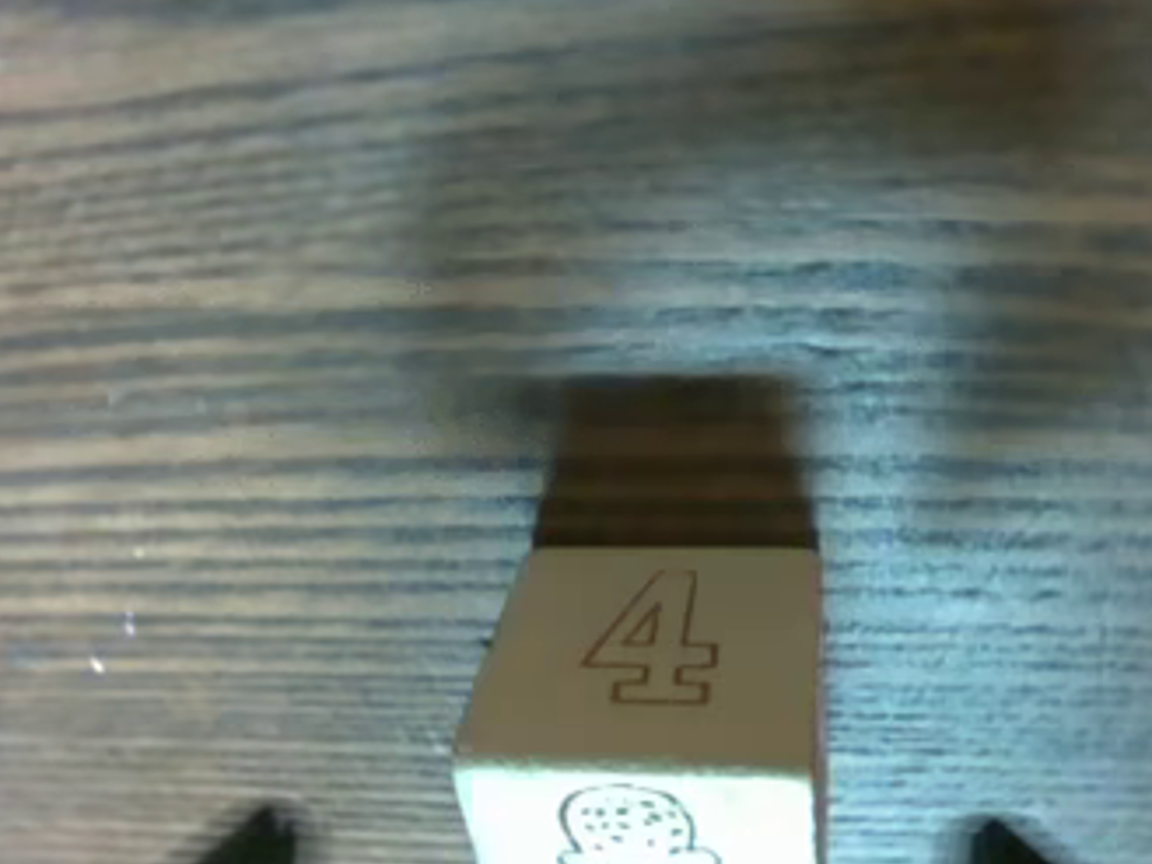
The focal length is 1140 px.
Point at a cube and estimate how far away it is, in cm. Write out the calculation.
Pixel: (642, 739)
Edge pixels: (456, 767), (821, 767)
Span in pixels = 821 − 456 = 365 px
True span ≈ 3.0 cm
Depth = focal length × true span / span in pixels = 1140 × 3.0 / 365 = 9.4 cm
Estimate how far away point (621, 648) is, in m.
0.102
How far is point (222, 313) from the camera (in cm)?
10.8
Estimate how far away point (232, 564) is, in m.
0.126
